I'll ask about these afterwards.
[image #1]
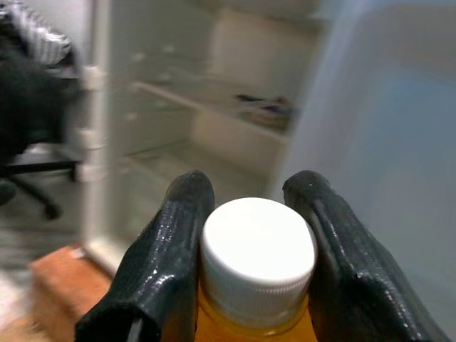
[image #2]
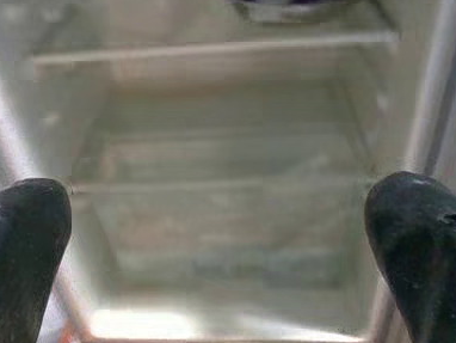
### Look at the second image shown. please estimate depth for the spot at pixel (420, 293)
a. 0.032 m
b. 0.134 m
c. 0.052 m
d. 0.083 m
d.

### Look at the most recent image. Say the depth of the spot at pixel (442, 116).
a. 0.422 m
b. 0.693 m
a.

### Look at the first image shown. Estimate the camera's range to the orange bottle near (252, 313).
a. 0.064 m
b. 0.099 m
a.

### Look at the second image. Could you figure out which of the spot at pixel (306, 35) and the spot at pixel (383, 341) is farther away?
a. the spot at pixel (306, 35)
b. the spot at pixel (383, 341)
b.

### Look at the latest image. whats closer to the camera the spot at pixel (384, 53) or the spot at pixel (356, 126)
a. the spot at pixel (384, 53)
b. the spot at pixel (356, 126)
a.

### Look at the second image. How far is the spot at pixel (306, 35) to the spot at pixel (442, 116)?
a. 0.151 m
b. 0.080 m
a.

